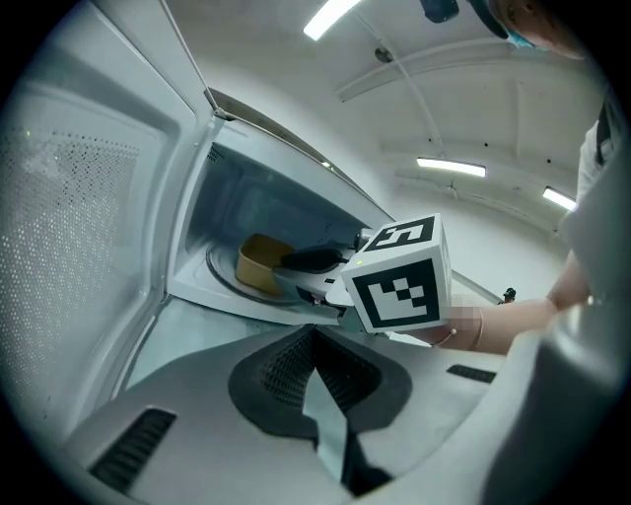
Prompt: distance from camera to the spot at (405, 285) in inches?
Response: From the lens, the spot at (405, 285) is about 3.2 inches away.

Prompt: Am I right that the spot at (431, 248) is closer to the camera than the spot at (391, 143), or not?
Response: yes

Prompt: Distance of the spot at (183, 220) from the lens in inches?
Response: The camera's distance to the spot at (183, 220) comes out to 5.4 inches.

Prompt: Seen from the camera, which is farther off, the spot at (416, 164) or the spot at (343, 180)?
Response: Checking the spot at (416, 164) against the spot at (343, 180), the farther from the camera turns out to be the spot at (416, 164).

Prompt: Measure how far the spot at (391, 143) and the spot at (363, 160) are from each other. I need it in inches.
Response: The straight-line distance between the spot at (391, 143) and the spot at (363, 160) is 31.9 inches.

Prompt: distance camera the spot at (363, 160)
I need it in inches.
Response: From where the picture was taken, the spot at (363, 160) is about 116.3 inches away.

